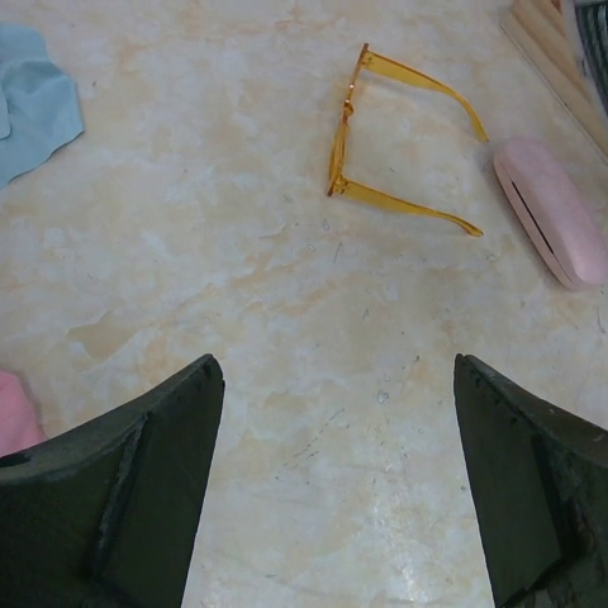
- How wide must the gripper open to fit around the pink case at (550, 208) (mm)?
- 57 mm
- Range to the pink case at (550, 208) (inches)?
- 17.2 in from the camera.
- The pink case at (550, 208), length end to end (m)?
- My estimate is 0.154 m.
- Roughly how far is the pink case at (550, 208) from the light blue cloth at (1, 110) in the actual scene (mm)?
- It's about 445 mm.
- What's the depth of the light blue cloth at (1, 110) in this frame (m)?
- Looks like 0.355 m.
